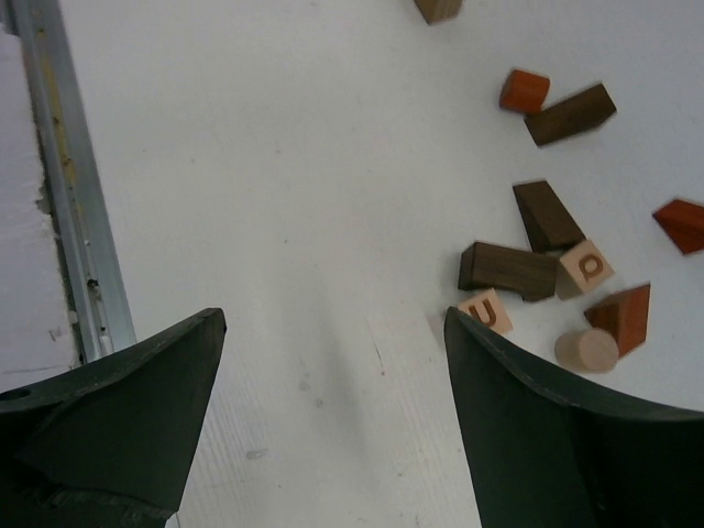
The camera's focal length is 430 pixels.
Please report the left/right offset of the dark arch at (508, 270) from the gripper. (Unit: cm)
11.3 cm to the right.
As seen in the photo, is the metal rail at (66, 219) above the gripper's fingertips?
Yes.
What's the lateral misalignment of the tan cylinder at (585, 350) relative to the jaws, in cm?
16.1 cm to the right.
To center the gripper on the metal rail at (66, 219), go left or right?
Left.
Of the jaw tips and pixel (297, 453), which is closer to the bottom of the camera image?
Pixel (297, 453).
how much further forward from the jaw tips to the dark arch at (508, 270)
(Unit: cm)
~10.5 cm.
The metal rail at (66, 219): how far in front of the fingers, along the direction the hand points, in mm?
~147 mm.
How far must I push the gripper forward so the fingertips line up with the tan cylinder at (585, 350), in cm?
~5.8 cm.
